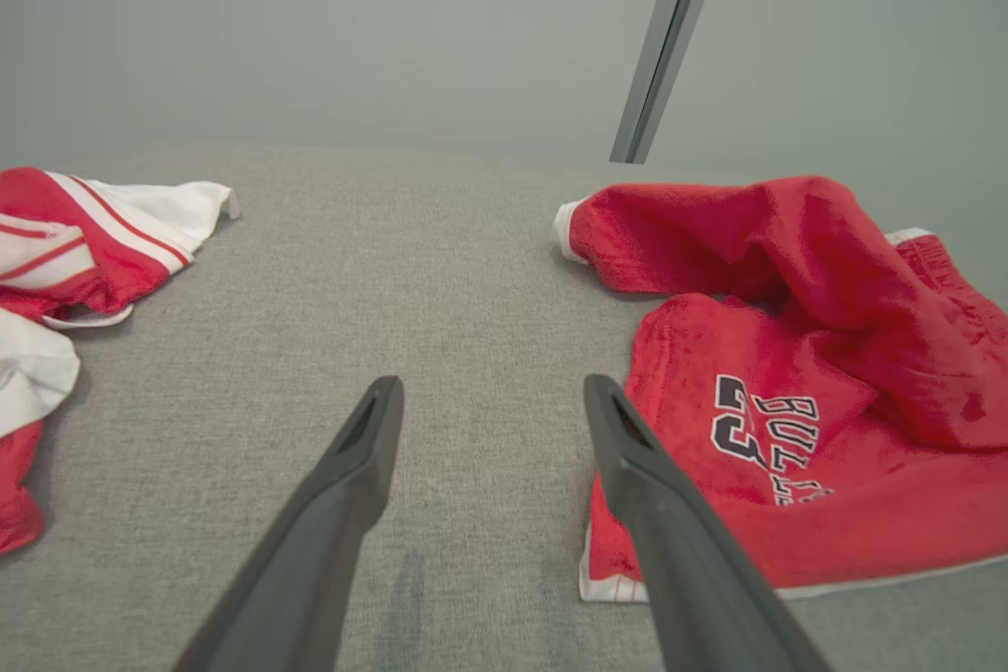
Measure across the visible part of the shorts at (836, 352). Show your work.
Real span: about 16.0 cm
Edge pixels: (803, 177), (879, 580)
Apparent span = sqrt((879 - 803)^2 + (580 - 177)^2) = 410 px
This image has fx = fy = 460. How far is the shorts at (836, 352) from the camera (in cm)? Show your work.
Depth = focal length * real span / apparent span = 460 * 16.0 / 410 = 18.0 cm
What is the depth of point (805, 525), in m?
0.16
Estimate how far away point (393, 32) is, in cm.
55.5
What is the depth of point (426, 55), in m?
0.58
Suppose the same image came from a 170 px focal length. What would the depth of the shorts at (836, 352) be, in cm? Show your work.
Depth = focal length * real span / apparent span = 170 * 16.0 / 410 = 6.6 cm
